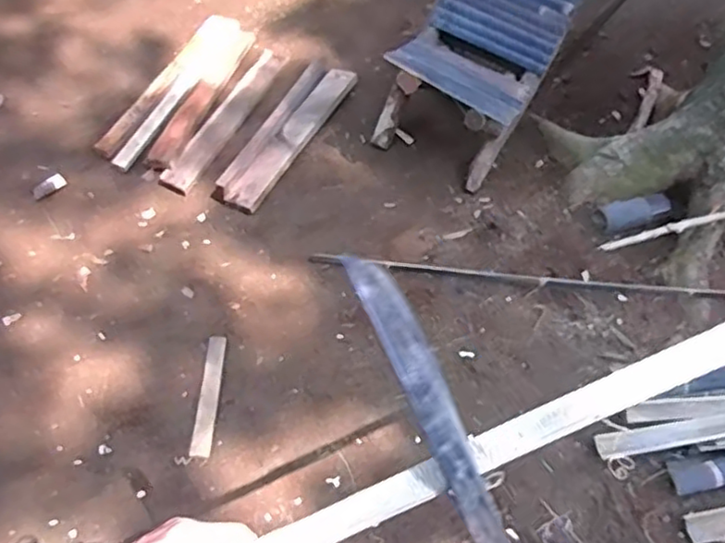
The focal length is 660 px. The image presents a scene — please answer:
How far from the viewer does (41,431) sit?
1.578 metres

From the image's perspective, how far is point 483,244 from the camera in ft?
6.673

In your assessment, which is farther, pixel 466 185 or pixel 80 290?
pixel 466 185

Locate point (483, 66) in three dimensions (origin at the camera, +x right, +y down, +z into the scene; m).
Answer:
(0.377, -0.645, 2.093)

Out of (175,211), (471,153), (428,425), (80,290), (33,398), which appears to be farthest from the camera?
(471,153)

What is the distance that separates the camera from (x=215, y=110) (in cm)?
219.1

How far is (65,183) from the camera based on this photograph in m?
2.039

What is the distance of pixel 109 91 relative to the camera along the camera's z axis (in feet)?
7.320

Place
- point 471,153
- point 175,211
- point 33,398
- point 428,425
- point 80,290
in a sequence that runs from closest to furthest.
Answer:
point 428,425 < point 33,398 < point 80,290 < point 175,211 < point 471,153

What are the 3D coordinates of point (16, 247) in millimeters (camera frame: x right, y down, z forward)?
(-984, -67, 1847)

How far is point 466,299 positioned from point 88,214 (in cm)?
114.1

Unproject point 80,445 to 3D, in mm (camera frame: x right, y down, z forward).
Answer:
(-669, 414, 1550)

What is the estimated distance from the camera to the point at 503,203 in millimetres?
2163

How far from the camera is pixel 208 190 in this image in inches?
80.44

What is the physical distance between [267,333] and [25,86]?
126.1 centimetres

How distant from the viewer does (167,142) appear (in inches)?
83.51

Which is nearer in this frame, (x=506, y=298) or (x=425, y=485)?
(x=425, y=485)

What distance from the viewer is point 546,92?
246.5 centimetres

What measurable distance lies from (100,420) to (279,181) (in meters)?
0.894

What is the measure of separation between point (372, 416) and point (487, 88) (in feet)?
3.255

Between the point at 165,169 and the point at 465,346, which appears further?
the point at 165,169

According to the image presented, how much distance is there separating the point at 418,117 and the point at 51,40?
1.380m

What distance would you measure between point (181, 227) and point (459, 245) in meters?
0.839
